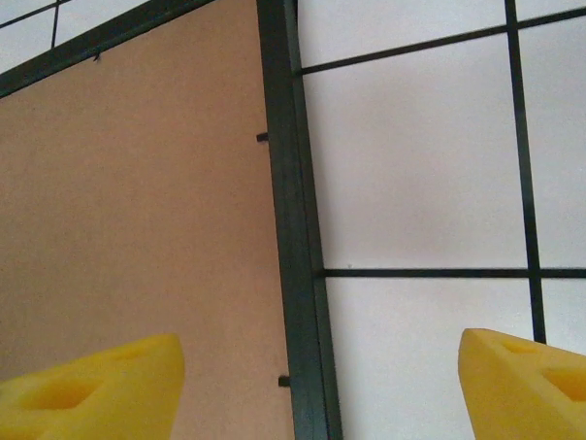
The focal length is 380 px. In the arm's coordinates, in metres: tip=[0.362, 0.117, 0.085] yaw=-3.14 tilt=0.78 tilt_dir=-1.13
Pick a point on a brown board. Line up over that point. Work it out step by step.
Brown board: at (139, 230)
Spot straight below the gripper: (385, 329)
Error right in the picture ≈ -0.138 m
Error up in the picture ≈ 0.052 m
Picture right, in the arm's axes = (cos(yaw), sin(yaw)) = (cos(-3.14), sin(-3.14)) = (-1.000, -0.002)
Picture up, in the arm's axes = (-sin(yaw), cos(yaw)) = (0.002, -1.000)
Move = error right · picture right + error up · picture up = -0.138 · (-1.000, -0.002) + 0.052 · (0.002, -1.000) = (0.138, -0.052) m
Goal = tip + move = (0.362, 0.117) + (0.138, -0.052) = (0.500, 0.065) m
Length of the move = √(0.138² + (-0.052)²) = 0.147 m
Lined up before moving (within 0.02 m)? 0.147 ≥ 0.02, so no
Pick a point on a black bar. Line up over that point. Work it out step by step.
Black bar: at (305, 299)
Spot straight below the gripper: (385, 329)
Error right in the picture ≈ -0.032 m
Error up in the picture ≈ 0.013 m
Picture right, in the arm's axes = (cos(yaw), sin(yaw)) = (cos(-3.14), sin(-3.14)) = (-1.000, -0.002)
Picture up, in the arm's axes = (-sin(yaw), cos(yaw)) = (0.002, -1.000)
Move = error right · picture right + error up · picture up = -0.032 · (-1.000, -0.002) + 0.013 · (0.002, -1.000) = (0.032, -0.013) m
Goal = tip + move = (0.362, 0.117) + (0.032, -0.013) = (0.394, 0.104) m
Length of the move = √(0.032² + (-0.013)²) = 0.035 m
Lined up before moving (within 0.02 m)? 0.035 ≥ 0.02, so no
